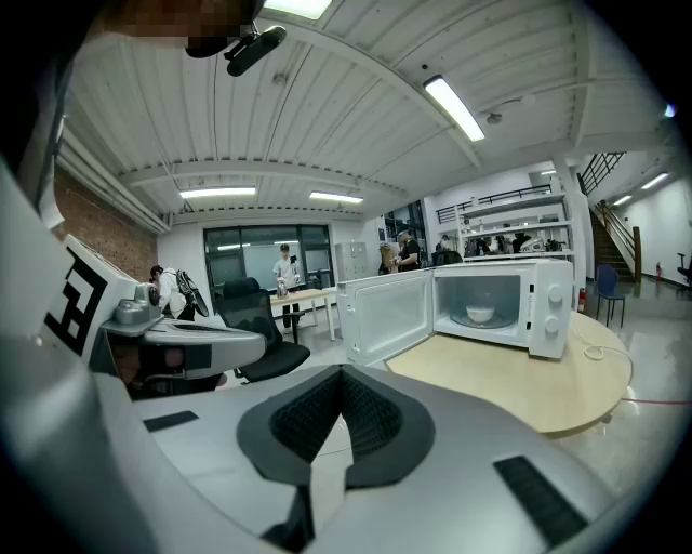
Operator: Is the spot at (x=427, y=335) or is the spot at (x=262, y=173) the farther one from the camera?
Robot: the spot at (x=262, y=173)
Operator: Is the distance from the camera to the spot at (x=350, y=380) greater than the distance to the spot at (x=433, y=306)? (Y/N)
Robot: N
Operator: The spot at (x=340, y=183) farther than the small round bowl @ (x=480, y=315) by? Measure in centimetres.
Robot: ~243.1cm
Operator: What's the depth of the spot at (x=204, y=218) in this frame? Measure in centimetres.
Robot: ~315.1cm
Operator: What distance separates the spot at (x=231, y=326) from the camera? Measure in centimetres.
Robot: ~126.1cm
